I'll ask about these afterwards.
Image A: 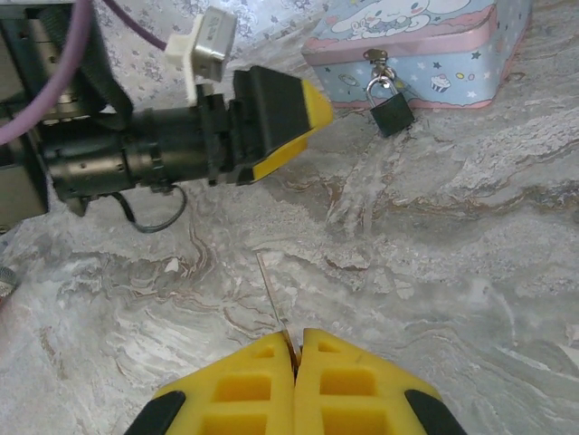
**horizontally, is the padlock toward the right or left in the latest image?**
right

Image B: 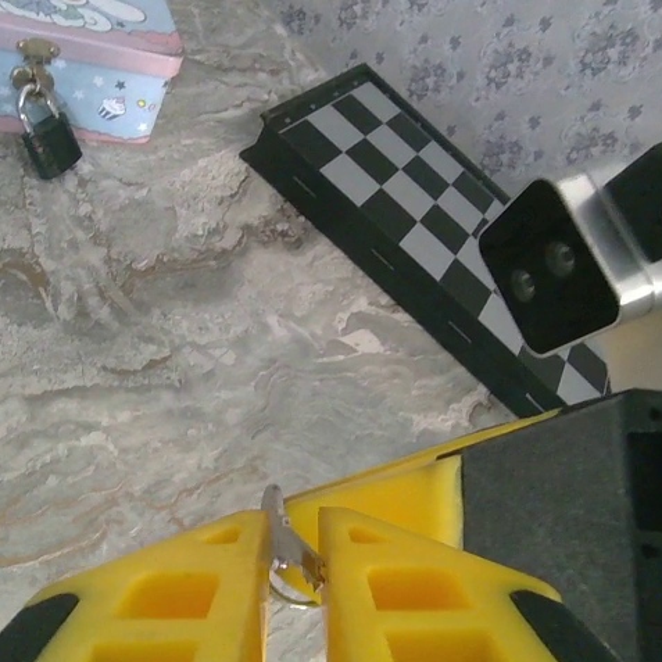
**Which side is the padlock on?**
left

